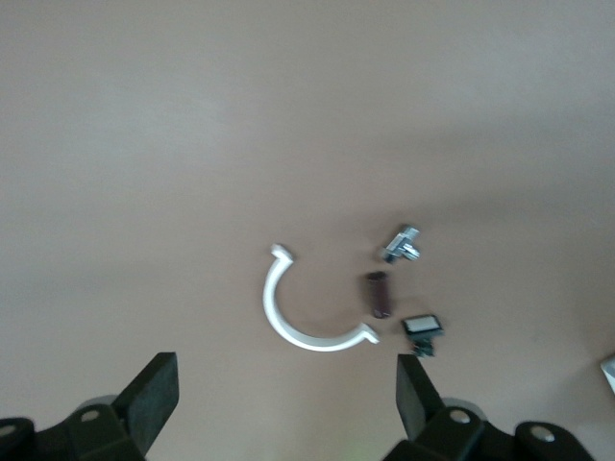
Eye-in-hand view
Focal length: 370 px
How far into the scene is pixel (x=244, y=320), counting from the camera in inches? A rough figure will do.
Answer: ~22 in
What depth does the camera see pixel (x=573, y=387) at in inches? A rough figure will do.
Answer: ~23 in
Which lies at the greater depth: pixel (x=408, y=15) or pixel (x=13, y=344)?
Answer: pixel (x=13, y=344)
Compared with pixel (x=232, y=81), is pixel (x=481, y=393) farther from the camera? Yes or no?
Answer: yes
